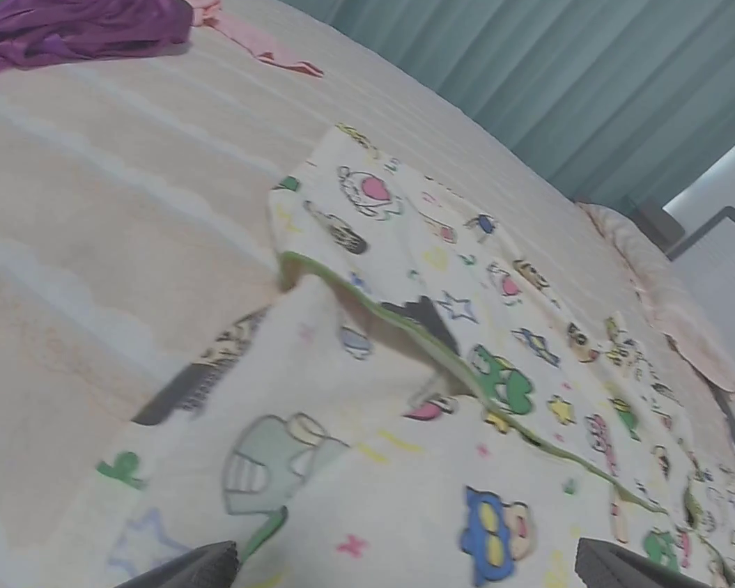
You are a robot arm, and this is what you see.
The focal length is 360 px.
Of the spot at pixel (x=677, y=552) and the spot at pixel (x=314, y=60), the one in front from the camera's view is the spot at pixel (x=677, y=552).
Taking depth into account, the spot at pixel (x=561, y=554) and the spot at pixel (x=354, y=566) are 0.111 meters apart.
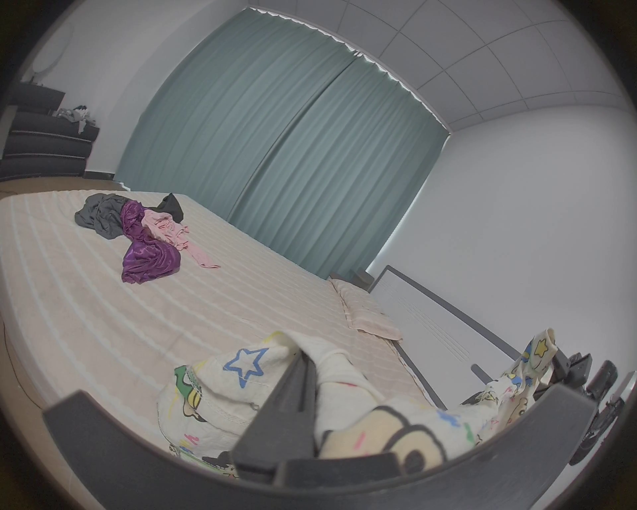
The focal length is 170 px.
Of the spot at pixel (x=225, y=185) and the spot at pixel (x=358, y=283), the one in front from the camera's view is the spot at pixel (x=225, y=185).
Taking depth into account, the spot at pixel (x=270, y=322) and the spot at pixel (x=358, y=283) are 1.384 meters apart.
